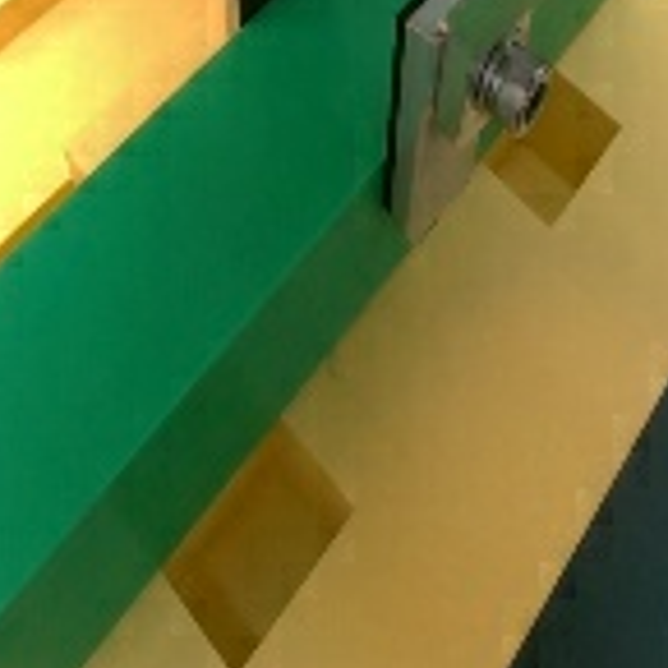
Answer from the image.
[request] For this image, determine the depth of the silver plate at (453, 103).
A. 3.6 cm
B. 11.2 cm
C. 19.8 cm
D. 6.4 cm
[reply] B
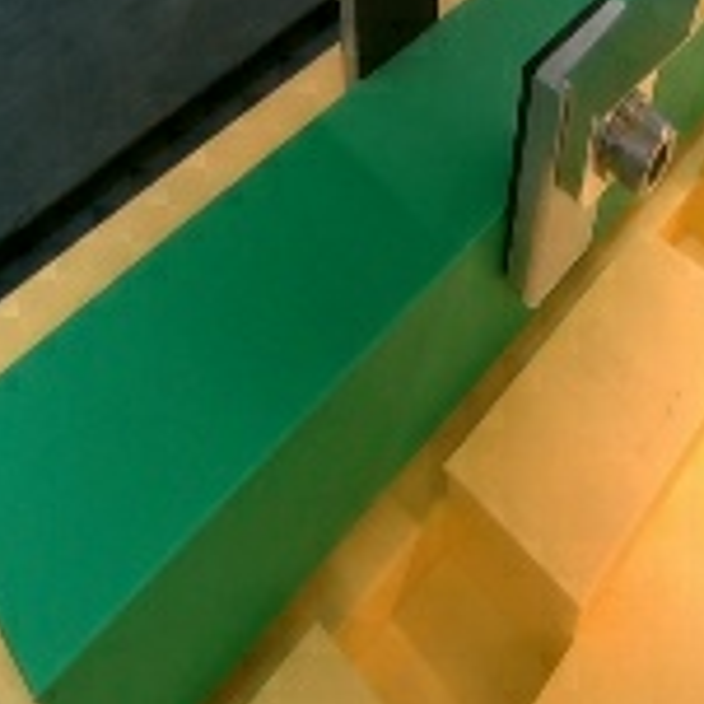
[request] For this image, determine the depth of the point at (34, 114).
A. 26.1 cm
B. 52.3 cm
C. 6.5 cm
D. 13.0 cm
[reply] A
